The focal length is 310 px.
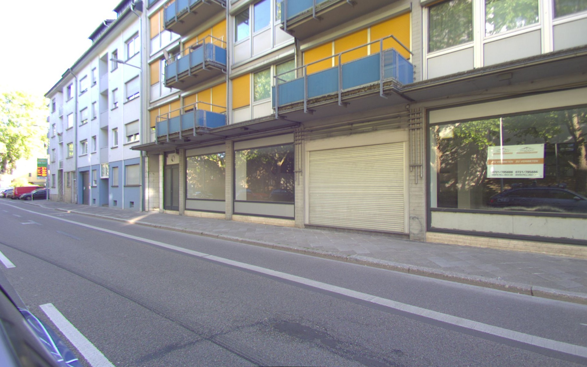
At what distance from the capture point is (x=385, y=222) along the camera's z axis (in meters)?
8.56

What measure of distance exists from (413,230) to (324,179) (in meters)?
3.21

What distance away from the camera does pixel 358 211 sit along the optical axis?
29.9ft

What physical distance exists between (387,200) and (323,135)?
2.84 m

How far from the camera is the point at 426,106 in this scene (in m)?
7.77

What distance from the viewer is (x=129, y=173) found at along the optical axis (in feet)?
67.5

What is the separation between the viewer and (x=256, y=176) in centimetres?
1957

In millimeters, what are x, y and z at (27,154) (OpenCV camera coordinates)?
(-63796, -6677, 74274)

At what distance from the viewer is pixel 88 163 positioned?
26528mm

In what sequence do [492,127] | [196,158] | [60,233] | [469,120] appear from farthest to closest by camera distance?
[196,158] > [60,233] > [492,127] > [469,120]

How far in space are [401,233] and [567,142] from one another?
320 inches

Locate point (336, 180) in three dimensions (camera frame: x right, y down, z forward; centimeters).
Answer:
(152, -6, 968)

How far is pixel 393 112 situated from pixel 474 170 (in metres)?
5.77

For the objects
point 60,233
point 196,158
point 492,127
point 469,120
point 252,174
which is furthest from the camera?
point 252,174

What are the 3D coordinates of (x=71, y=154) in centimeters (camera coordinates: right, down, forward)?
(-2200, -273, 3092)

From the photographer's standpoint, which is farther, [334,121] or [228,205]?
[228,205]

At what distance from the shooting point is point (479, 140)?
1227cm

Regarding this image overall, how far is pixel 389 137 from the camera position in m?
8.52

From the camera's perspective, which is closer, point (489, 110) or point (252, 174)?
point (489, 110)

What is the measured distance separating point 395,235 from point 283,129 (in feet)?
17.1

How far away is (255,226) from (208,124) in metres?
4.60

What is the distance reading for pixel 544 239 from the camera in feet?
20.6
